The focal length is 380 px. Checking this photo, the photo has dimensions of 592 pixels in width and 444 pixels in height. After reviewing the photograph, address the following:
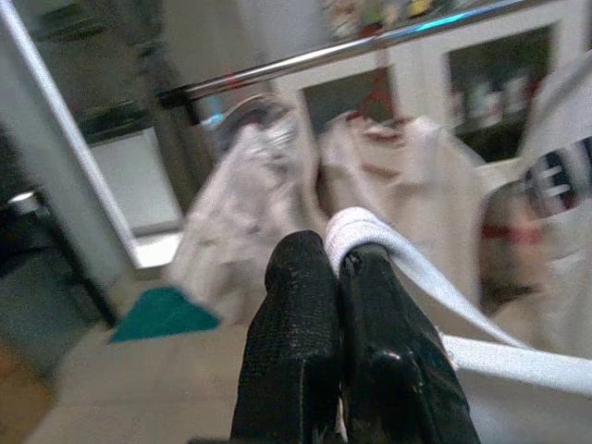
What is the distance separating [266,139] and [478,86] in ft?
2.326

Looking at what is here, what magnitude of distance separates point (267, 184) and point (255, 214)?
39 mm

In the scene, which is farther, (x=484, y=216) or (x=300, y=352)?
(x=484, y=216)

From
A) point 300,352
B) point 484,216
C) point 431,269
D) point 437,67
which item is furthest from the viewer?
point 437,67

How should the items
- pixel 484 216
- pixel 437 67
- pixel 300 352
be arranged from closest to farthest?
1. pixel 300 352
2. pixel 484 216
3. pixel 437 67

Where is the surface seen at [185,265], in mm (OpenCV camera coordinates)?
(-165, 60, 543)

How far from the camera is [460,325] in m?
0.096

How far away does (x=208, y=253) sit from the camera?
20.55 inches

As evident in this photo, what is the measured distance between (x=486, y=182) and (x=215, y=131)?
37.4cm

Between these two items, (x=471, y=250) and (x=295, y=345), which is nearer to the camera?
(x=295, y=345)

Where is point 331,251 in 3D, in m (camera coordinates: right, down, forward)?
(0.007, 0.006, 0.083)

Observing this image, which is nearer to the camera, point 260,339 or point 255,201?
point 260,339

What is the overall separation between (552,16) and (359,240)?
107.7 cm

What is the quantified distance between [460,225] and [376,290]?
42.3 cm

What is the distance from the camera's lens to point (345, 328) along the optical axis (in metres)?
0.066

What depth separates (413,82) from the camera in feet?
3.113

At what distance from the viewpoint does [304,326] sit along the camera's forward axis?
6.2 cm

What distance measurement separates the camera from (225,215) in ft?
1.649

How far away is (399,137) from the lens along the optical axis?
0.486 metres

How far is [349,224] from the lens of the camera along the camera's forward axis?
88 millimetres

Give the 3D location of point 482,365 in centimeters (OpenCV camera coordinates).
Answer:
(4.2, 3.3, 8.6)

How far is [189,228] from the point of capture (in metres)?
0.533

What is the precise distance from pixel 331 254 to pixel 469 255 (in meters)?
0.430
